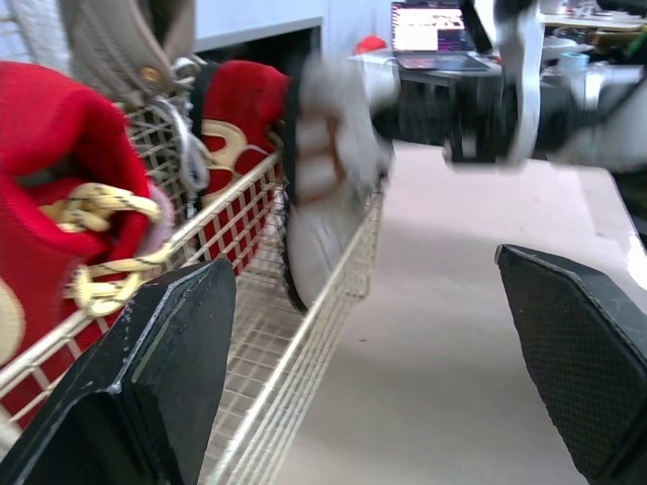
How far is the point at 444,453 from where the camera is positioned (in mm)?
237

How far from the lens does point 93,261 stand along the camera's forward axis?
0.146 m

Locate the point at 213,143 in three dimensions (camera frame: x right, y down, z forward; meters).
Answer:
(-0.074, -0.062, 0.263)

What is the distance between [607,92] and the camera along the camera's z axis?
0.223 metres

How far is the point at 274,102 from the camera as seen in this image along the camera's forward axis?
25.0cm

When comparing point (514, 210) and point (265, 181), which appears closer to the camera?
point (265, 181)

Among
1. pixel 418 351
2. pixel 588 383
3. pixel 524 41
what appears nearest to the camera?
pixel 588 383

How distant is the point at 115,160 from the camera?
5.84 inches

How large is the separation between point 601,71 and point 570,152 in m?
0.048

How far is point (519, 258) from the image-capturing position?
90 mm

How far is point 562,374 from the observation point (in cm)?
7.4

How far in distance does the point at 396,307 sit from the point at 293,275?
4.75 inches

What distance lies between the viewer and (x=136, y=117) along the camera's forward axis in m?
0.231

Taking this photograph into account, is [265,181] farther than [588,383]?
Yes

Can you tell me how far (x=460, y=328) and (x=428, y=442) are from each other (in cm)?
10.6

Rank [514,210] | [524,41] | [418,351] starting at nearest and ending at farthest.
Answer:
[524,41]
[418,351]
[514,210]

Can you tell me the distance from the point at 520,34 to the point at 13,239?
0.788 feet

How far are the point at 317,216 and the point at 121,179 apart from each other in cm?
12.7

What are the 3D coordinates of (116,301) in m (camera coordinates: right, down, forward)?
(-0.076, 0.023, 0.144)

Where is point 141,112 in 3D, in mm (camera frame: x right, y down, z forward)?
(-108, -73, 231)

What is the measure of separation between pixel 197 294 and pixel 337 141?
0.179m

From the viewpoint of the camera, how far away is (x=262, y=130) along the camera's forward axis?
0.256m

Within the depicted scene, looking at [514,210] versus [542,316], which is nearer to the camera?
[542,316]
